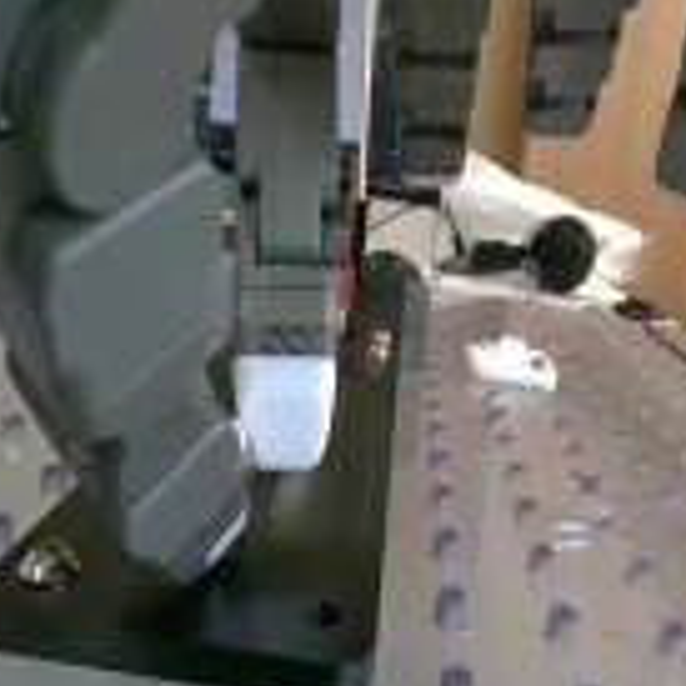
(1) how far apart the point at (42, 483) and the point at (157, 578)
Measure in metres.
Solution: 0.06
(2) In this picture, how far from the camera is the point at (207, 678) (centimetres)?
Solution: 12
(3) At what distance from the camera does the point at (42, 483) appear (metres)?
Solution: 0.18
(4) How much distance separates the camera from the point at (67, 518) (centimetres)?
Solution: 15
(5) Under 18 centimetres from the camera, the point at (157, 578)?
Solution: Yes
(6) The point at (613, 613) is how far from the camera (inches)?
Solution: 6
